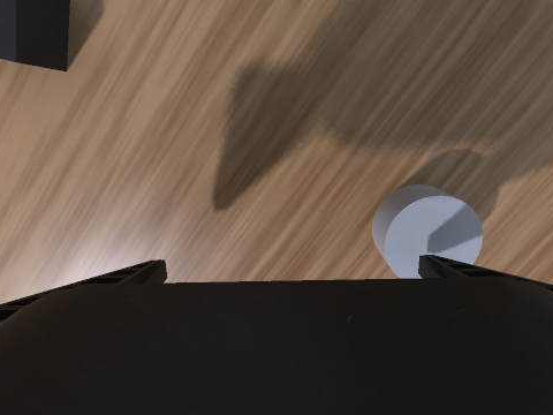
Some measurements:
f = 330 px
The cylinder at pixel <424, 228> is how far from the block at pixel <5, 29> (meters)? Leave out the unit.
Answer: 0.163
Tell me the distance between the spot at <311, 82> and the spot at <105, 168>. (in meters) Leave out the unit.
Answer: 0.098
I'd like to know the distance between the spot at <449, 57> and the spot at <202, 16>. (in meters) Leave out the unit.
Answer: 0.101
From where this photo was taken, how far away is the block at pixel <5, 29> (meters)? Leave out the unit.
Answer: 0.111
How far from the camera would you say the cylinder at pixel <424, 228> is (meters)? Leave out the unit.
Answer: 0.132
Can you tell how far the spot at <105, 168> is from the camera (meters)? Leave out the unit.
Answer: 0.151
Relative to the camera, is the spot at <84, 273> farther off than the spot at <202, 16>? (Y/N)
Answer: Y.
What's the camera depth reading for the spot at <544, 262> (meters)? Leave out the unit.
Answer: 0.157
